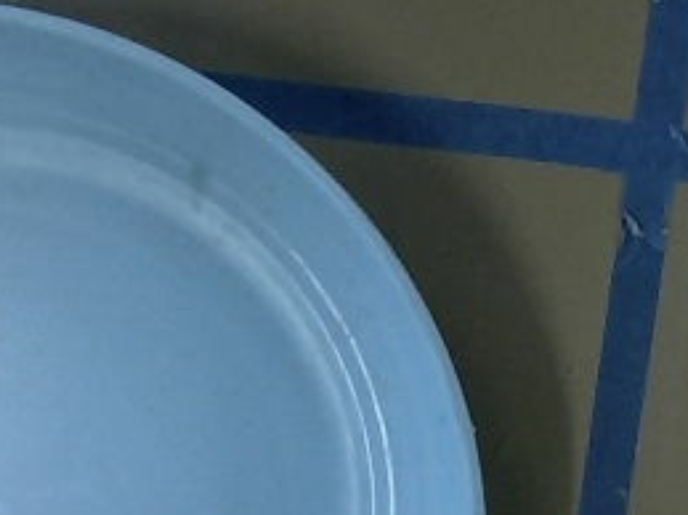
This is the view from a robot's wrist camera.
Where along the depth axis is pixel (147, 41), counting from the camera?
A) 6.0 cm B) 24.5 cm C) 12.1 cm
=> B)
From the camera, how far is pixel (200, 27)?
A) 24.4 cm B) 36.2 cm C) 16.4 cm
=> A)
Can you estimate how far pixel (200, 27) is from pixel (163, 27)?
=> 0.7 cm
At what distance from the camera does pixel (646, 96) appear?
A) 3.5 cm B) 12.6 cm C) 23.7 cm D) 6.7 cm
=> C)
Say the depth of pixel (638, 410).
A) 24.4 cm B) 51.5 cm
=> A)
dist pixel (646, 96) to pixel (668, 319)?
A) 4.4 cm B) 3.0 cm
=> A)
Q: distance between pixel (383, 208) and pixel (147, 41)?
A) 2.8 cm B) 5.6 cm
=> B)
